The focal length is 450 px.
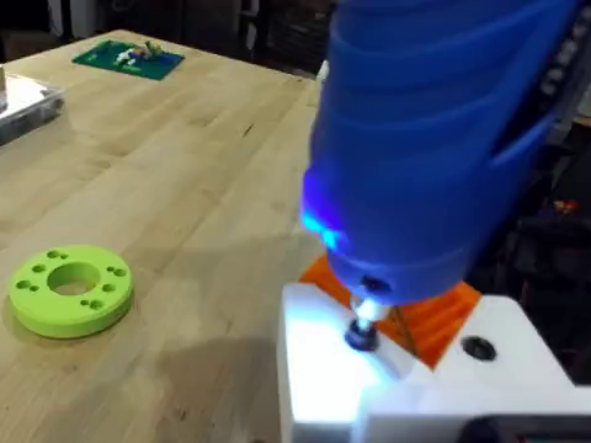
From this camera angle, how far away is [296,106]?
80.6 centimetres

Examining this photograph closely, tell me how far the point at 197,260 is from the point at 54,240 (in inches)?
5.13

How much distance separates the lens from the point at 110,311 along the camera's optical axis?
0.321m

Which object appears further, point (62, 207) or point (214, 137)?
point (214, 137)

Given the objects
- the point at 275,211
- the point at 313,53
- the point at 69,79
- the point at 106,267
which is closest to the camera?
the point at 106,267

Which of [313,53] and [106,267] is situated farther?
[313,53]

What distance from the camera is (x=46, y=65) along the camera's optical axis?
0.733 meters

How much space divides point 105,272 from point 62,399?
102mm

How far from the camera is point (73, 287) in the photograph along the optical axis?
13.75 inches

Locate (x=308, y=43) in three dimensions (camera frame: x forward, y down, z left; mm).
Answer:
(1877, -738, -52)

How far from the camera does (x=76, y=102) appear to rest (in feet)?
2.087

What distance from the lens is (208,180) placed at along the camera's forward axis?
537 millimetres

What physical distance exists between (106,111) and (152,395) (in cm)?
47.3

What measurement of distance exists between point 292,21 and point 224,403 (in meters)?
1.799

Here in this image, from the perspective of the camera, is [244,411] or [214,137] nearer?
[244,411]

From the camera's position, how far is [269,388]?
0.318 meters

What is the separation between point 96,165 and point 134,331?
10.15 inches

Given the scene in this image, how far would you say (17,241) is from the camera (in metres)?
0.381

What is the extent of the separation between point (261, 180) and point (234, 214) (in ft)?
0.295

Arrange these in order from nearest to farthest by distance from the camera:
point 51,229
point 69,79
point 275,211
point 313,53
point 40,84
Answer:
1. point 51,229
2. point 275,211
3. point 40,84
4. point 69,79
5. point 313,53

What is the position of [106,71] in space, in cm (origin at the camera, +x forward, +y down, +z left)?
(76.2, -26.1, 32.9)

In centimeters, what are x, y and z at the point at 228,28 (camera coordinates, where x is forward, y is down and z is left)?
(179.4, -77.3, 27.1)

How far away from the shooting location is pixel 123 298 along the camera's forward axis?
334 millimetres
